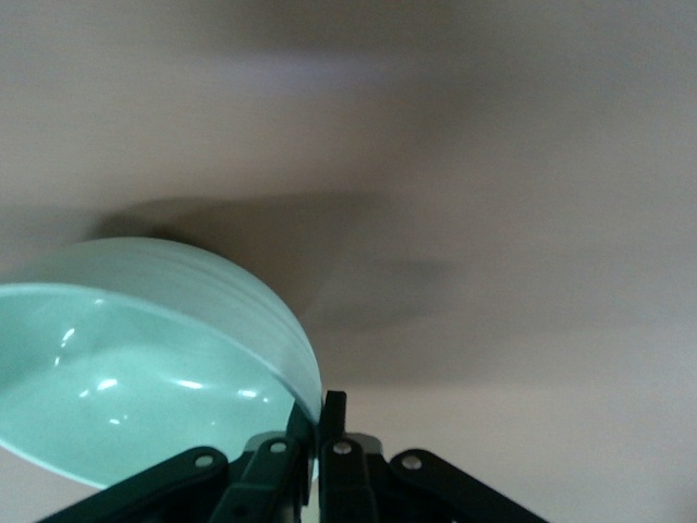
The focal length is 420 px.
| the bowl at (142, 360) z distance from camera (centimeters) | 18.8 |
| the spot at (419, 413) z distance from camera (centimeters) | 24.6 |
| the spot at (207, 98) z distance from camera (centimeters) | 13.6 |
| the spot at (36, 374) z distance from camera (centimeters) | 16.2 |
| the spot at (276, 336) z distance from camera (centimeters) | 13.0 |
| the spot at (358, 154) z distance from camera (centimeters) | 14.7 |
